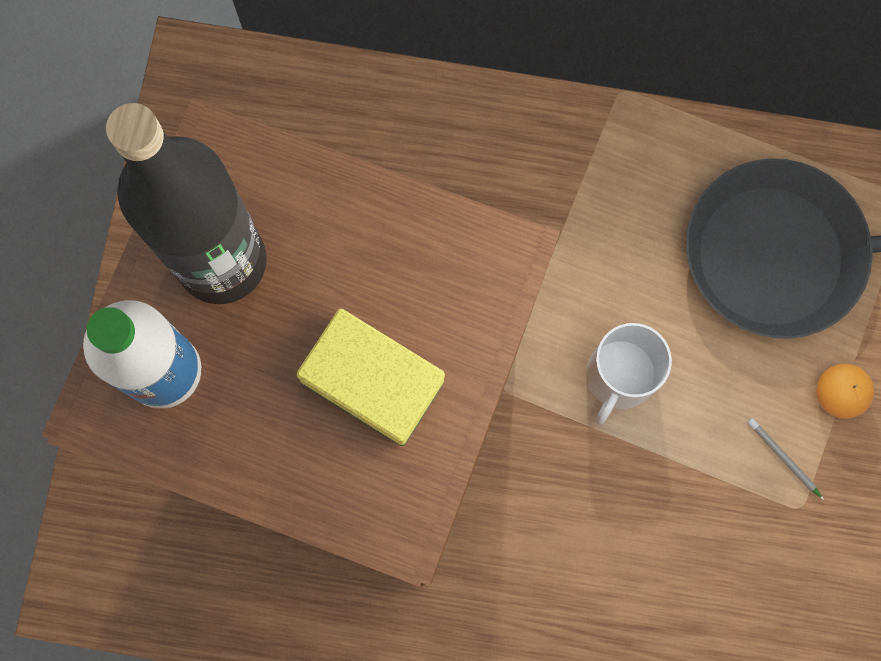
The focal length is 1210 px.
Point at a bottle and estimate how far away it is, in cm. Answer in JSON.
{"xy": [142, 354], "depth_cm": 85.0}
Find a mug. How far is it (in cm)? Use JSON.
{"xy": [628, 367], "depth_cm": 156.0}
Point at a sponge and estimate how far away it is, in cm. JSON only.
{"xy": [371, 377], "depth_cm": 94.5}
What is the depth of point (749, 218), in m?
1.601
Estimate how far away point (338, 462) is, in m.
0.971
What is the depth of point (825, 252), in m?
1.592
